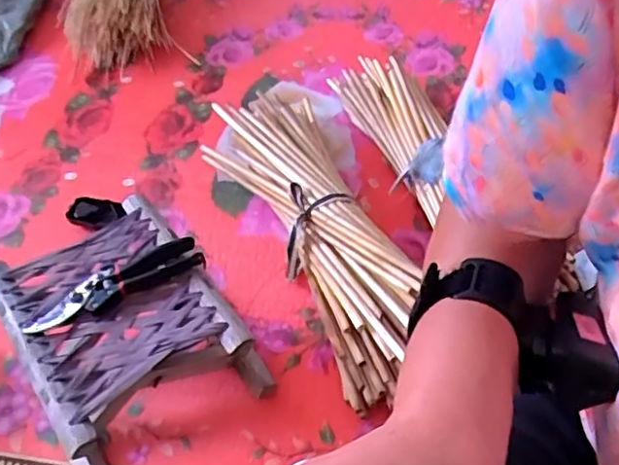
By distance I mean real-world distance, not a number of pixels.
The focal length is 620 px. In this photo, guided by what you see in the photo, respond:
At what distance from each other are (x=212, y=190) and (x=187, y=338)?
1.269 feet

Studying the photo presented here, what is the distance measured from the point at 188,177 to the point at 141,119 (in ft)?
0.570

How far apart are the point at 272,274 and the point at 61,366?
1.158 feet

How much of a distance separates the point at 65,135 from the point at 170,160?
8.31 inches

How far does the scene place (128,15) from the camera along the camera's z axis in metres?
1.265

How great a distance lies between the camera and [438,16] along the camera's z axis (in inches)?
55.33

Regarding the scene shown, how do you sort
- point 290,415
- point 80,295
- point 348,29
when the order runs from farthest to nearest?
point 348,29, point 290,415, point 80,295

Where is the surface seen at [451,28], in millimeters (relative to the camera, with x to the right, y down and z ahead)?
(316, -454, 1378)

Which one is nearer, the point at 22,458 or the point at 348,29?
the point at 22,458

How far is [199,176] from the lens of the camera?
1072 millimetres

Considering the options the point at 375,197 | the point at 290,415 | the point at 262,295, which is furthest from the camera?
the point at 375,197

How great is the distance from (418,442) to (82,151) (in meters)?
1.011

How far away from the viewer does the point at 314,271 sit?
84.3 centimetres

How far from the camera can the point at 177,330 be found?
0.688m

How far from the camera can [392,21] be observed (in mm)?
1391

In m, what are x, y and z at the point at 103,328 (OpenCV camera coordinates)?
(-0.232, 0.108, 0.698)

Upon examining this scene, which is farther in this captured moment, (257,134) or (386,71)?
(386,71)

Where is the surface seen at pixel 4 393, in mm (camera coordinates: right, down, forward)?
(-412, 217, 839)

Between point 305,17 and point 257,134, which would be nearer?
point 257,134

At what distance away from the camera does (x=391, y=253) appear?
794mm

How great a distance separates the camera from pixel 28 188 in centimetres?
106.8

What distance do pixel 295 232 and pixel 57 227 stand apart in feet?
1.322

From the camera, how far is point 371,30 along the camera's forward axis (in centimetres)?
133.4
